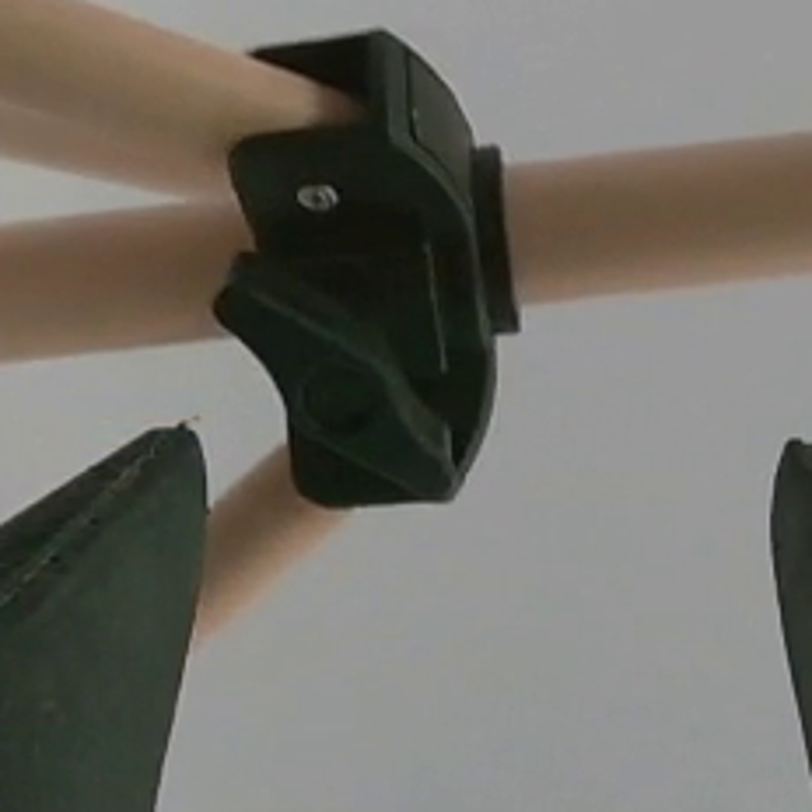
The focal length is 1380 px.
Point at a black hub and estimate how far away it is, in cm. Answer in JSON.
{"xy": [369, 309], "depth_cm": 16.8}
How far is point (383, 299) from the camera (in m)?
0.168
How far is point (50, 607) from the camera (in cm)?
10.0
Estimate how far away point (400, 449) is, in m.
0.170
